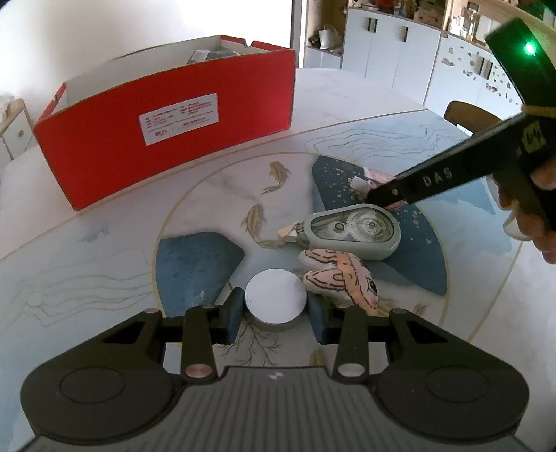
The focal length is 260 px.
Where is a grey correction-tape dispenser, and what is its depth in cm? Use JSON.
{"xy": [354, 233], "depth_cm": 19.0}
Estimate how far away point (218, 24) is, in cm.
84.2
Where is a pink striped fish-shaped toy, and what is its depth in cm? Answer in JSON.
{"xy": [342, 278], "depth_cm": 13.4}
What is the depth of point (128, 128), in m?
0.198
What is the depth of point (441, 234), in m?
0.211
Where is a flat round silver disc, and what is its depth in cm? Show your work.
Pixel: (276, 296)
Endpoints: (275, 268), (275, 331)
Apparent span = 331 - 268 = 63 px
Actual span ≈ 3.8 cm
Distance = focal length × actual span / apparent span = 260 × 3.8 / 63 = 15.7 cm
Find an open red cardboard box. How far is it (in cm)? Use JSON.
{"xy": [166, 132], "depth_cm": 22.7}
